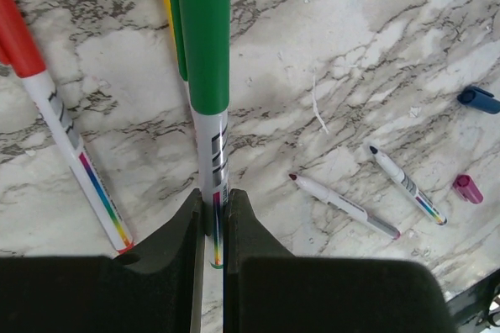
how far from the white pen at <396, 172> are the gripper tips right now
I need it in metres.
Answer:
0.145
In the direction the gripper is pointing, how far off is the blue cap at <475, 97> (metres)?
Answer:
0.094
Measured only along the gripper's pointing direction, how far away from the fingertips is the purple cap at <465, 187> (metres)?
Answer:
0.071
Which direction, left or right, aligns the end effector with the blue cap at <475, 97>?
Answer:
right
What direction, left or right, puts the gripper in line with the purple cap at <465, 187>?
Answer:
right
